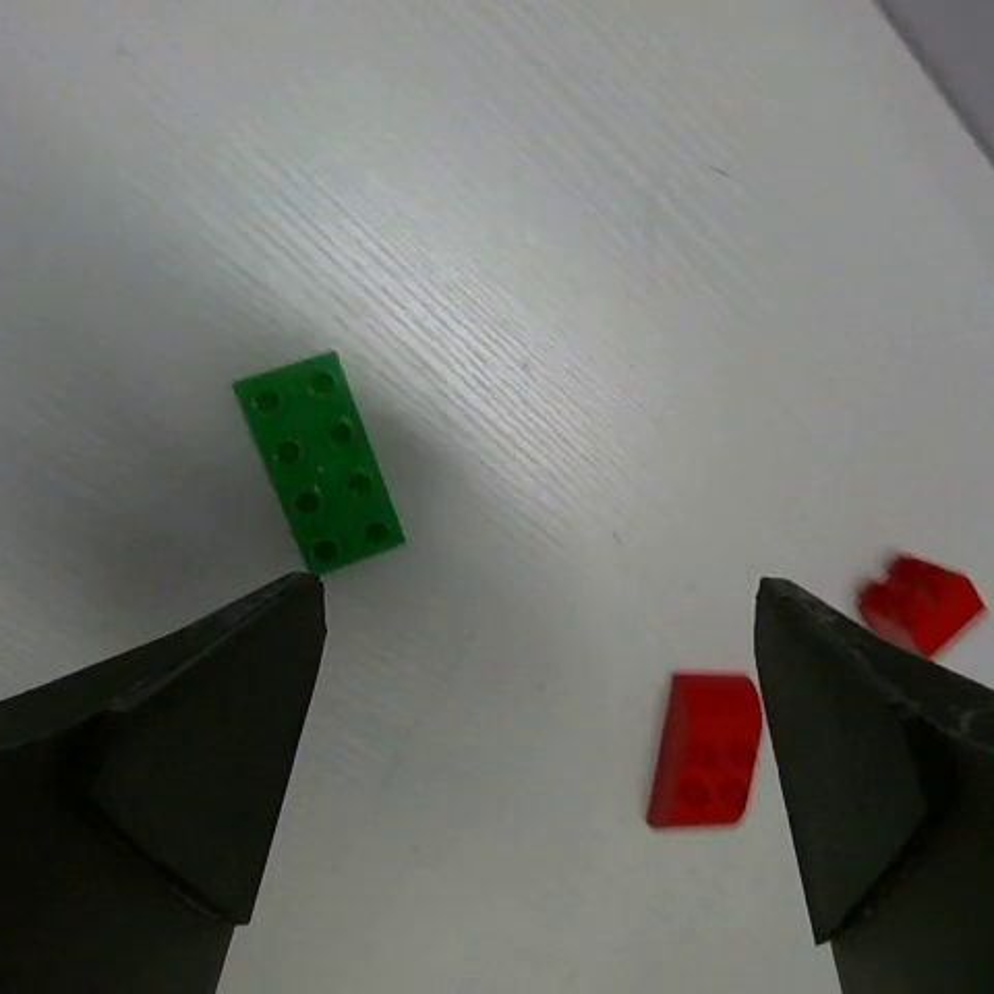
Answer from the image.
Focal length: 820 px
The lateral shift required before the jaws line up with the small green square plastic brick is 7 cm left.
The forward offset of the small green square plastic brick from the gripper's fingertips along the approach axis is 9 cm.
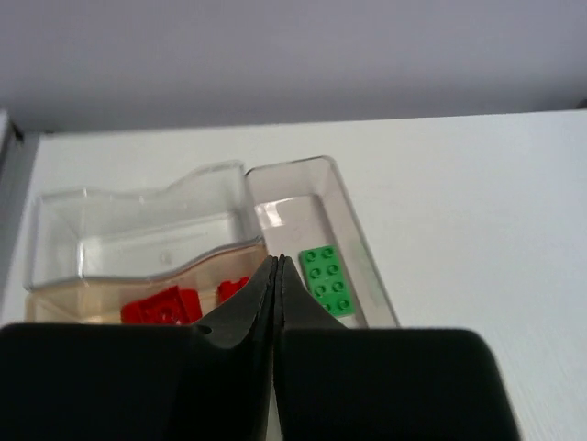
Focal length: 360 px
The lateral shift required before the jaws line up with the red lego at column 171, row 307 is 8 cm left.
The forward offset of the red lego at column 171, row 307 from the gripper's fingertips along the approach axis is 4 cm.
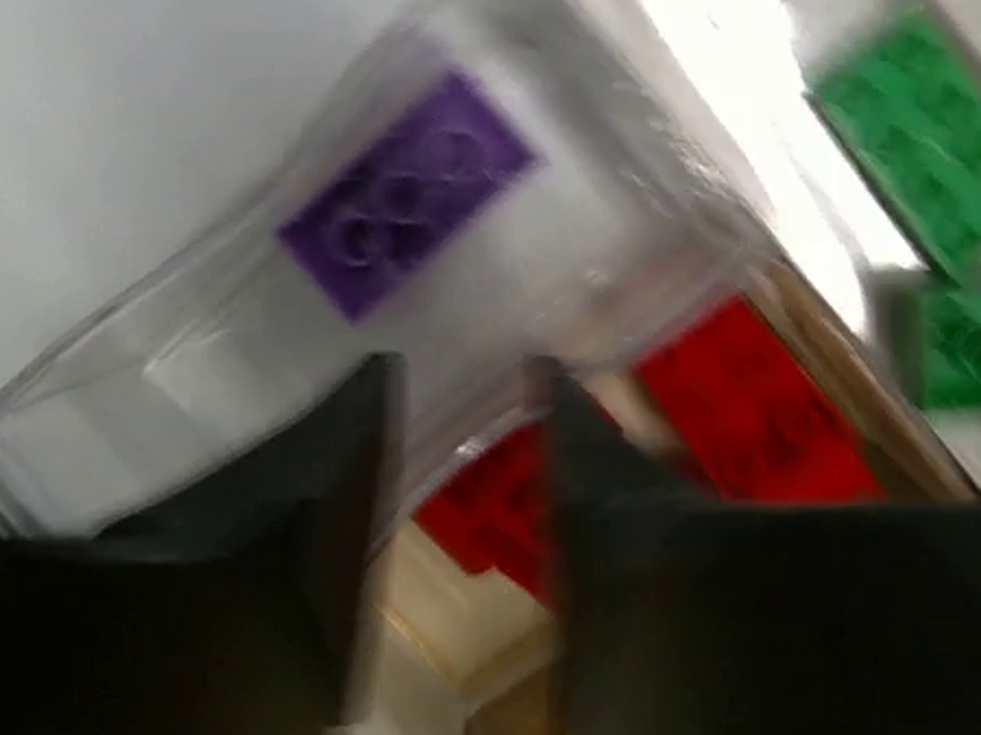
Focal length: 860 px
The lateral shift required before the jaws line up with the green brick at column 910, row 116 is 11 cm right.
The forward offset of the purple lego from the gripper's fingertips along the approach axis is 8 cm.
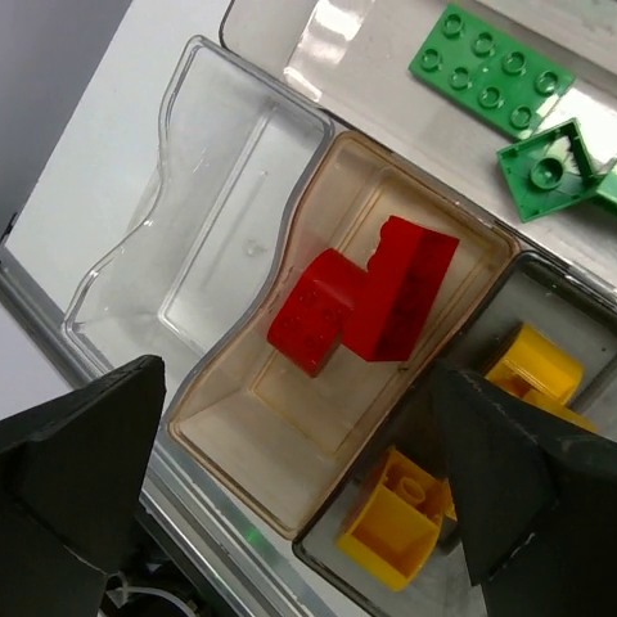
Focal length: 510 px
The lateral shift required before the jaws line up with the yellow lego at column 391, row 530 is 4 cm right.
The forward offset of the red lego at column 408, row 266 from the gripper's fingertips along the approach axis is 7 cm.
